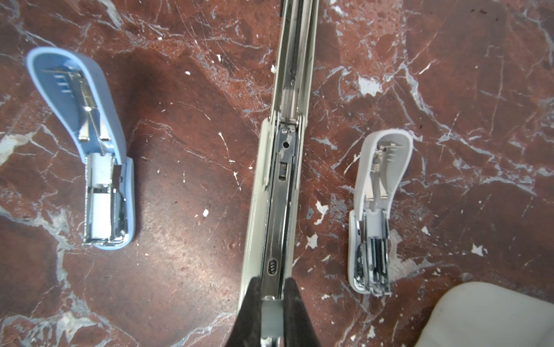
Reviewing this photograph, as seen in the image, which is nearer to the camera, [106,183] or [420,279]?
[106,183]

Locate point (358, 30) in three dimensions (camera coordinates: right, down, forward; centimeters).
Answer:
(7.2, -11.0, 15.9)

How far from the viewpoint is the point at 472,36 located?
16.9 centimetres

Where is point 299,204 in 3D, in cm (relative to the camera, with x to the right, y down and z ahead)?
(2.3, 2.1, 15.0)

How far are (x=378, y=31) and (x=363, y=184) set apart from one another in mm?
124

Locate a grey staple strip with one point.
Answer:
(271, 311)

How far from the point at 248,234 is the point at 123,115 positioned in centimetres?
12.1

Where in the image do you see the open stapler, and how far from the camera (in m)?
(280, 180), 0.123 m

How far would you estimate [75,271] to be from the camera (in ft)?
0.44

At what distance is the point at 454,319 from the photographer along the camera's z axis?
0.444 feet

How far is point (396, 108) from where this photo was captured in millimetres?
160

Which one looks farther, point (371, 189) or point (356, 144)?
point (356, 144)

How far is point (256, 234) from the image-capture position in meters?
0.14

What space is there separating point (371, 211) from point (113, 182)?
173 millimetres

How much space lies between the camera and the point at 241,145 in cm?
14.8

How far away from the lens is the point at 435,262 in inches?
6.28

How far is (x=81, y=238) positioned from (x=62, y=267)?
0.85 inches

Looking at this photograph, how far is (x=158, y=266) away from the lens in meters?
0.14
